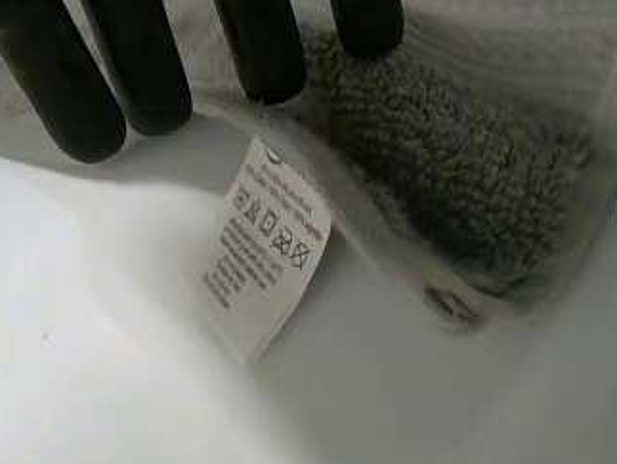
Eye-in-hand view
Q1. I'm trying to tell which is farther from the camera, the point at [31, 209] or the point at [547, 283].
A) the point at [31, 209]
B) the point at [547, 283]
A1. A)

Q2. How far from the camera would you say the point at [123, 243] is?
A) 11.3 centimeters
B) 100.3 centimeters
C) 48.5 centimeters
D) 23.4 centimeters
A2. D)

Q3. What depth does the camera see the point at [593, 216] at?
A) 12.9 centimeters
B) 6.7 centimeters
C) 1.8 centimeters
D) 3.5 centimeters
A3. A)

